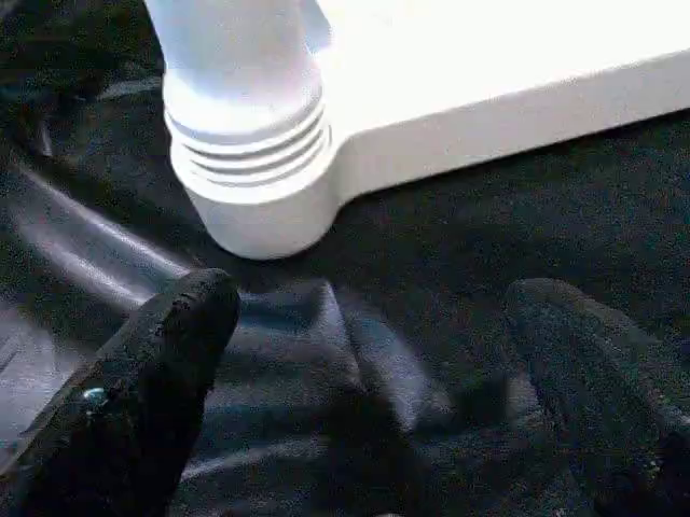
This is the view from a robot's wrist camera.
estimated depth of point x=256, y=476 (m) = 0.134
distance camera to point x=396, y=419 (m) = 0.140
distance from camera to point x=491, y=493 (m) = 0.128
